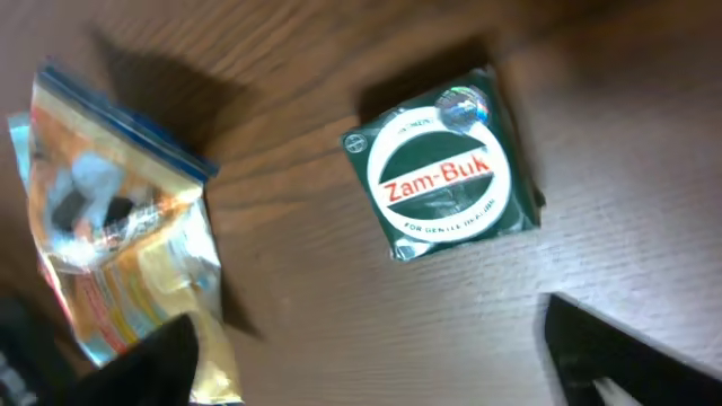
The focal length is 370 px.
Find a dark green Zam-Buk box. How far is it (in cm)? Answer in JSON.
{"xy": [434, 157], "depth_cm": 14.0}
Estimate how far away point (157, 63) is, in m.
0.215
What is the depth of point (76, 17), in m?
0.229
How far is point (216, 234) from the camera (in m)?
0.250
